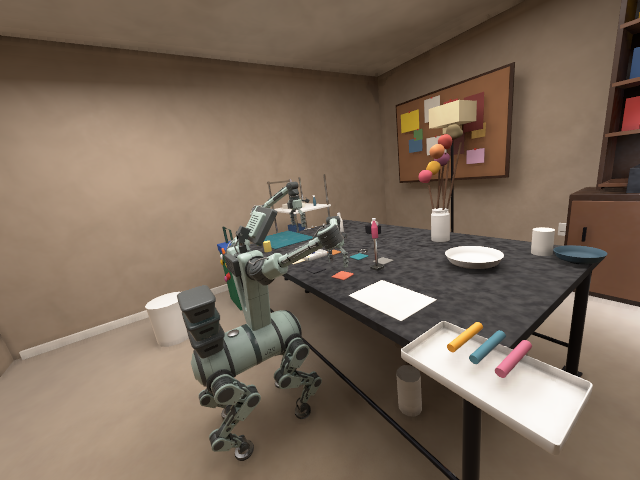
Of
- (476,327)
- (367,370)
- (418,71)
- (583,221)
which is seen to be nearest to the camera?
(476,327)

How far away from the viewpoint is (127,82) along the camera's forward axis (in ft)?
8.407

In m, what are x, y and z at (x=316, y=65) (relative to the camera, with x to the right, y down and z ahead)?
(-0.047, -2.360, 3.505)

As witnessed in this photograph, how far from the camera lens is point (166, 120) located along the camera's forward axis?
278.1cm

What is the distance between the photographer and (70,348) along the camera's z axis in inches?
97.28

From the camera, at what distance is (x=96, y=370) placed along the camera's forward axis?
6.875ft

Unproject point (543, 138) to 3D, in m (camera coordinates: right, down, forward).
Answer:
(2.368, -1.075, 2.745)

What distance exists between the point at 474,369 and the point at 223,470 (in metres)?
1.273

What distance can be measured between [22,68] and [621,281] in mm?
5162

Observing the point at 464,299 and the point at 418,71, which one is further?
the point at 418,71

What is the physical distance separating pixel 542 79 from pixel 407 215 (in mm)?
2312

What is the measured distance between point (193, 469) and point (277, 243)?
4.981 ft

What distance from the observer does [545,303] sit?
94.3 centimetres

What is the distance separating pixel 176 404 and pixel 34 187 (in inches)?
91.63

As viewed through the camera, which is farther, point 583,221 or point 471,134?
point 471,134

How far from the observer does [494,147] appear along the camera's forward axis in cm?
291.3

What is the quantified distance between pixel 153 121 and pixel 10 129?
3.490 ft

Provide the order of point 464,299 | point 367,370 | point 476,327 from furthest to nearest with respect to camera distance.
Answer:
point 367,370, point 464,299, point 476,327

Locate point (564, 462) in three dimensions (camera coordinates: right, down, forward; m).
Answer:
(1.028, 0.936, 1.090)

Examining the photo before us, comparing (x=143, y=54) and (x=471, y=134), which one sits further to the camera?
(x=471, y=134)

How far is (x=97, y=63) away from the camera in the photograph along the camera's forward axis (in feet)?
7.960

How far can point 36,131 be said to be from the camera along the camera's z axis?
227.5 cm

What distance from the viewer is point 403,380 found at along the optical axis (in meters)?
1.334
